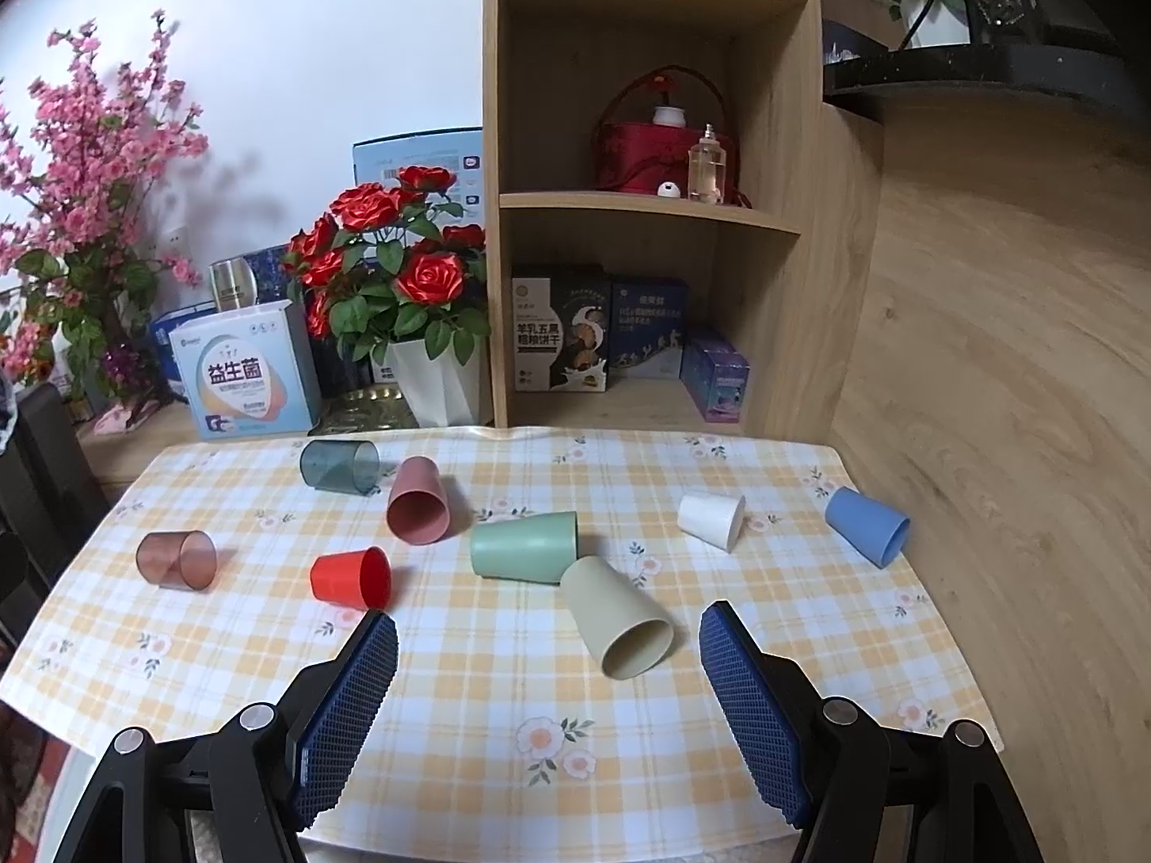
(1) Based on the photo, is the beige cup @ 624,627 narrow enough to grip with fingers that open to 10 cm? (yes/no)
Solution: Yes
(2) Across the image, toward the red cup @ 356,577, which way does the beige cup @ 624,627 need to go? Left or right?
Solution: Left
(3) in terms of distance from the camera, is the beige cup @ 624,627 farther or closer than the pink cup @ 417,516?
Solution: Closer
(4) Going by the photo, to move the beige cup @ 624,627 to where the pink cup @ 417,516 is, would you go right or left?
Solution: Left
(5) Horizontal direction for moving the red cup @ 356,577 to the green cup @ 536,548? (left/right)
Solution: Right
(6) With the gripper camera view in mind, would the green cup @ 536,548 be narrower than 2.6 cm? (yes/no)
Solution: No
